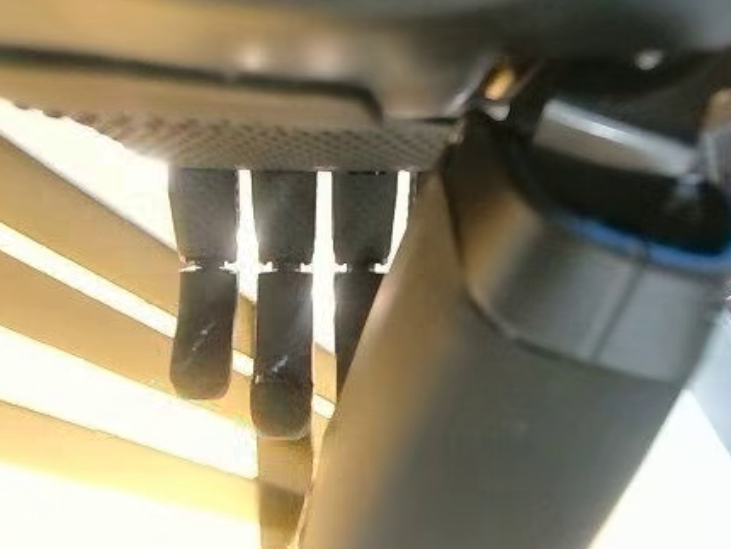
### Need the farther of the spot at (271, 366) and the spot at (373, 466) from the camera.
Between the spot at (271, 366) and the spot at (373, 466), the more distant from the lens is the spot at (271, 366).

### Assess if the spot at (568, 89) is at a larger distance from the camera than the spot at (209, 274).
No.

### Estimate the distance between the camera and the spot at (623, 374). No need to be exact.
Seen from the camera, the spot at (623, 374) lies at a depth of 58 millimetres.

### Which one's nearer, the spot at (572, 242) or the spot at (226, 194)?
Of the spot at (226, 194) and the spot at (572, 242), the one nearer the lens is the spot at (572, 242).

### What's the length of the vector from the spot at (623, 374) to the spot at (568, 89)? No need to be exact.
The spot at (623, 374) and the spot at (568, 89) sit about 31 millimetres from each other.

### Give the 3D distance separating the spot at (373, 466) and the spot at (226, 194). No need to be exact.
Straight-line distance, the spot at (373, 466) to the spot at (226, 194): 85 millimetres.

